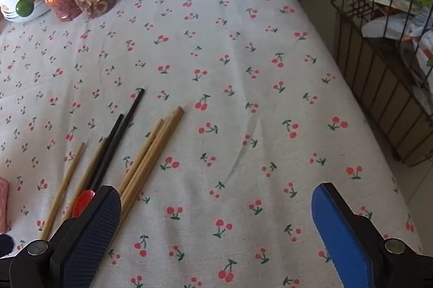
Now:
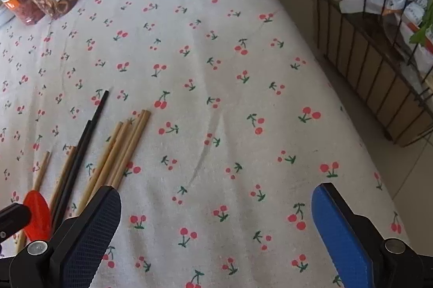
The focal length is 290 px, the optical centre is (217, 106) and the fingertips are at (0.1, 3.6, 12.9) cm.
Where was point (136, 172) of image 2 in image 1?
[175, 167]
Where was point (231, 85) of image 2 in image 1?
[268, 93]
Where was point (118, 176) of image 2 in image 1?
[154, 170]
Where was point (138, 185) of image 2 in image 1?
[176, 179]
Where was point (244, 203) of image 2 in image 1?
[278, 199]
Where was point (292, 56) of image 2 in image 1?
[324, 72]
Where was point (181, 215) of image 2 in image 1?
[217, 208]
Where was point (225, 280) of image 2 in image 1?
[257, 268]
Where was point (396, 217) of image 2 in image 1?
[409, 218]
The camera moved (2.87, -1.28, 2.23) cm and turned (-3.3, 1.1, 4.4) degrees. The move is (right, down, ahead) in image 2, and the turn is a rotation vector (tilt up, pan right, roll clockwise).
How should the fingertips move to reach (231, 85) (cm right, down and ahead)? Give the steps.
In image 1: (268, 93)
Lens distortion: small
Corrected for the turn = (268, 93) rotated by (3.3, -1.1, -4.4) degrees = (261, 73)
Shift in x = 261 − 231 = 30 px
Pixels from centre = 261 − 217 = 44 px
Depth = (focal length × move right − pixels from centre × move ahead) / shift = (290 × 2.87 − 44 × 2.23) / 30 = (832.3 − 98.12) / 30 = 734.18 / 30 = 24.5 cm
Right of the camera = (x − centre x) × depth / focal length = (231 − 217) × 24.5 / 290 = 1.2 cm
Down from the camera = (y − centre y) × depth / focal length = (85 − 106) × 24.5 / 290 = -1.8 cm
From the fingertips = (right, down, depth) − fingertips = (1.2, -1.8, 24.5) − (0.1, 3.6, 12.9) = (1.1, -5.4, 11.6) cm
Would closing now pinch that exact spot? no
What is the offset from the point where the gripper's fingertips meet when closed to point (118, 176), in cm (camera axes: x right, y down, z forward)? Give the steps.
In image 1: (154, 170)
Lens distortion: too large to triangulate
Estimated depth ≈ 22.8 cm
Right of the camera ≈ -8.4 cm
Down from the camera ≈ 5.9 cm
From the fingertips = (right, down, depth) − fingertips = (-8.4, 5.9, 22.8) − (0.1, 3.6, 12.9) = (-8.5, 2.3, 9.9) cm
Would closing now pinch that exact spot? no
